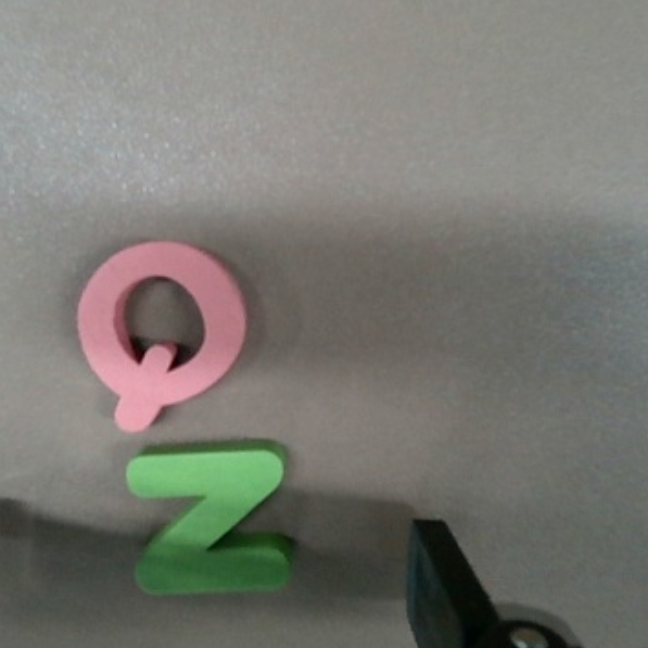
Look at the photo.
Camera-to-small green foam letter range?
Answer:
Maybe 14.5 cm.
